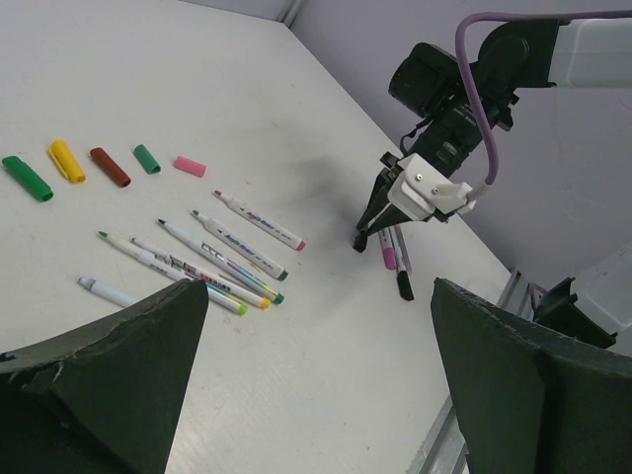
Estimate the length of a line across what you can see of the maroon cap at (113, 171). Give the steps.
Real size: about 4.6 cm
Edge pixels: (91, 149), (128, 185)
Size in pixels = sqrt((128 - 91)^2 + (185 - 149)^2) = 52 px
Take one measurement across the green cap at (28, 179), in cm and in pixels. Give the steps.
Real size: about 4.5 cm
Edge pixels: (7, 157), (49, 200)
Size in pixels = sqrt((49 - 7)^2 + (200 - 157)^2) = 60 px
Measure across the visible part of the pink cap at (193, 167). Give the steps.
Real size: about 3.2 cm
Edge pixels: (174, 160), (204, 171)
Size in pixels = sqrt((204 - 174)^2 + (171 - 160)^2) = 32 px
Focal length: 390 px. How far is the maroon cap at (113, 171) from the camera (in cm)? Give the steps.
Depth = focal length * real size / size in pixels = 390 * 4.6 / 52 = 34.5 cm
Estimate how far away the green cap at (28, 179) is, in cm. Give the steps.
Depth = focal length * real size / size in pixels = 390 * 4.5 / 60 = 29.2 cm
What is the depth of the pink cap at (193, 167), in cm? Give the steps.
Depth = focal length * real size / size in pixels = 390 * 3.2 / 32 = 39.0 cm
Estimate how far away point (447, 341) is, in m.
0.129
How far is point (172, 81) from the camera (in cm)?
48.9
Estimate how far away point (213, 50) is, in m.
0.595
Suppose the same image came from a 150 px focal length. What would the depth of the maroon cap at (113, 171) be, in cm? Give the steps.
Depth = focal length * real size / size in pixels = 150 * 4.6 / 52 = 13.3 cm
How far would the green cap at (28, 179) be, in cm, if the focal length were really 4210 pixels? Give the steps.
Depth = focal length * real size / size in pixels = 4210 * 4.5 / 60 = 315.8 cm
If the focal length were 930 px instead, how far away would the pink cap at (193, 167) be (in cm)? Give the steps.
Depth = focal length * real size / size in pixels = 930 * 3.2 / 32 = 93.0 cm
